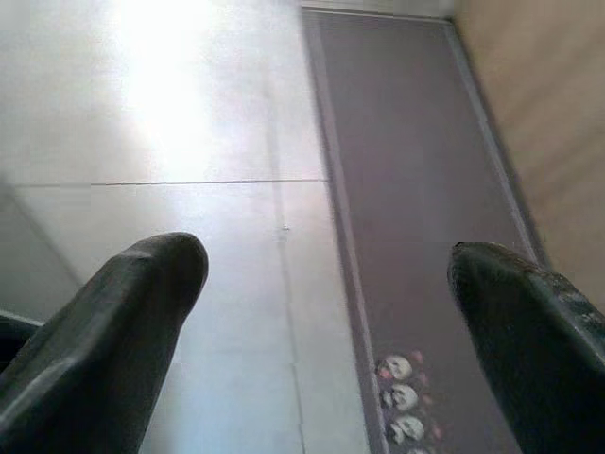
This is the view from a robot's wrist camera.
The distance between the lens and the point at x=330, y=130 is 36 in.
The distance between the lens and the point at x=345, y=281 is 30 in.
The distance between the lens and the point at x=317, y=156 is 35 in.
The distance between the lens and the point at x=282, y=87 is 38 in.
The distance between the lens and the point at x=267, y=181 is 33 in.
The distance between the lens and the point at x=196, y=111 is 35 in.
